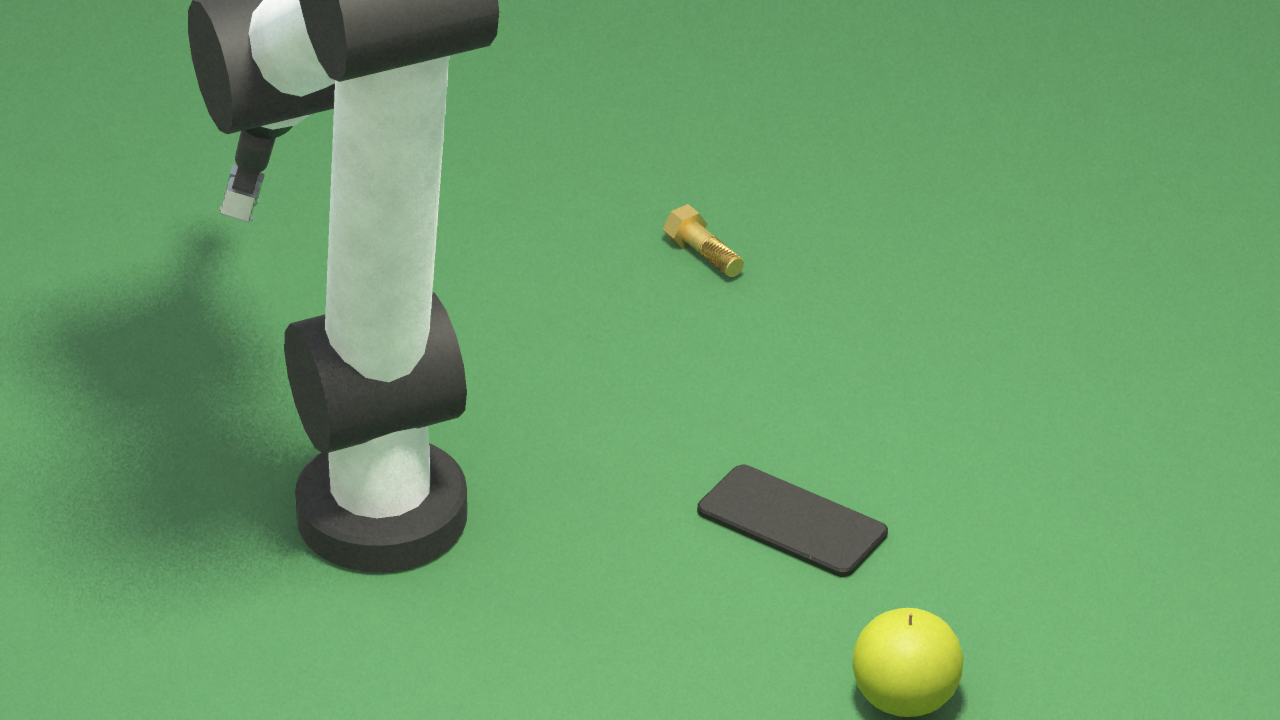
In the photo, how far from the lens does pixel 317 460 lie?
314.9 cm

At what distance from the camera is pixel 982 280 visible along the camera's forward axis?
3393mm

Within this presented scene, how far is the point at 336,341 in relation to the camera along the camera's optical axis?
2989 mm

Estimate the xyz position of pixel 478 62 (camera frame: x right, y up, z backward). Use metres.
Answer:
(-0.148, 0.273, -3.650)

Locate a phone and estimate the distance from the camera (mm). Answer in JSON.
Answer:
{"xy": [793, 520], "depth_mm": 3134}

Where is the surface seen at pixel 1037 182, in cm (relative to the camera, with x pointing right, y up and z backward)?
(35.1, 15.7, -350.5)

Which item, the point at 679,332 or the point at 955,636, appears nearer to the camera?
the point at 955,636

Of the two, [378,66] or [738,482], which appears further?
[738,482]

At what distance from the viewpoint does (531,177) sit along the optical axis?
3.509 m

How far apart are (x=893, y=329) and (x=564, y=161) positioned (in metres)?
0.370

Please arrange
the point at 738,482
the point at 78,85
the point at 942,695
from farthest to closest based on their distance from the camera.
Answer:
the point at 78,85 → the point at 738,482 → the point at 942,695

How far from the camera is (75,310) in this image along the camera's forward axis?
132.17 inches

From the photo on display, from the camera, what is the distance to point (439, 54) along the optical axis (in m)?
2.743

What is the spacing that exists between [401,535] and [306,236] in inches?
17.64

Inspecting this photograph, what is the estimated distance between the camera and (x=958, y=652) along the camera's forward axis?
294.5cm

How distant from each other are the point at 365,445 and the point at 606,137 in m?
0.600

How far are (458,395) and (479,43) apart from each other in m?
0.377

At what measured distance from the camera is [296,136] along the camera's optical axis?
3.557 m
